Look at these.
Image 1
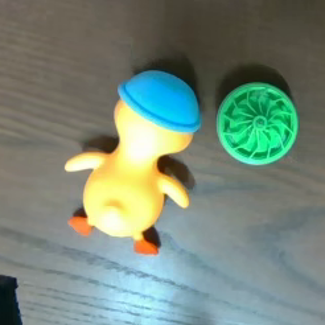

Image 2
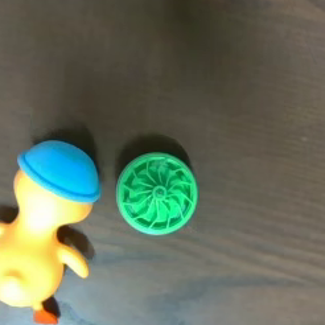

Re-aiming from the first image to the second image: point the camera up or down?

up

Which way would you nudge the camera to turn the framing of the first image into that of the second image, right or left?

right

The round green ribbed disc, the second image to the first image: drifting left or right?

right

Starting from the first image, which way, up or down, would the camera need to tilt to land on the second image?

up

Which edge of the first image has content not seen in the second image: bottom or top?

bottom

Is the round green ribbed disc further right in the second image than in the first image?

no

